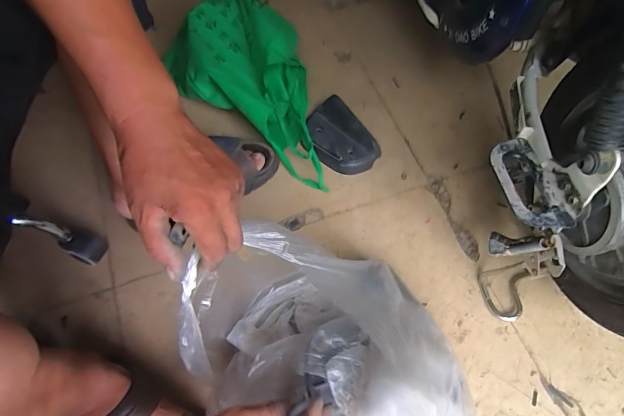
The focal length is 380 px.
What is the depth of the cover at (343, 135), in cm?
75.0
